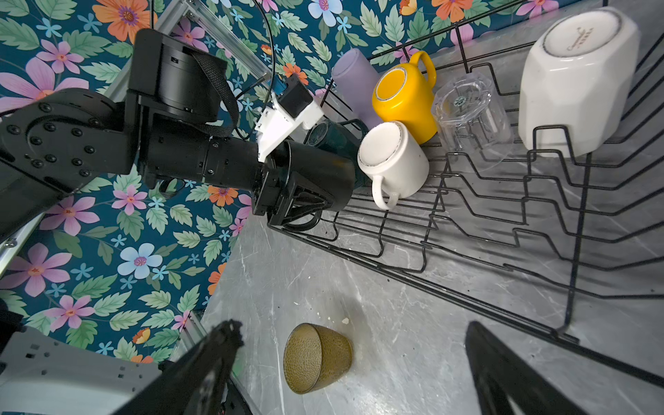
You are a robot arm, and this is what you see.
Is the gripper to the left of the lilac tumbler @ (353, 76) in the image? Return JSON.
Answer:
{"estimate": true}
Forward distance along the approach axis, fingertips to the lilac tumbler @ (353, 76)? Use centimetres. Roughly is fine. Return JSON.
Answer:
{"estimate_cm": 36}
